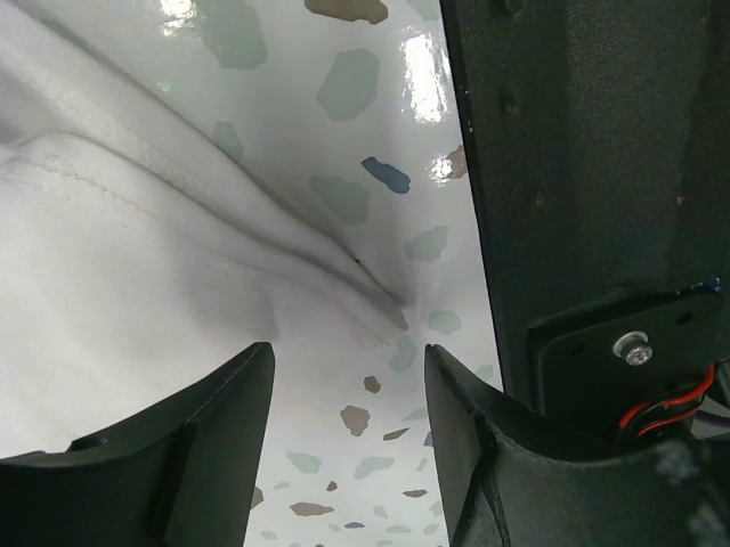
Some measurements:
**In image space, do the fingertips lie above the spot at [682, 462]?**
yes

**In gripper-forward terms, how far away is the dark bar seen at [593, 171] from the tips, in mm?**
30

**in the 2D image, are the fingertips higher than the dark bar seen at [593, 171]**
no

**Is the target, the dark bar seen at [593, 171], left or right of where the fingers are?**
right

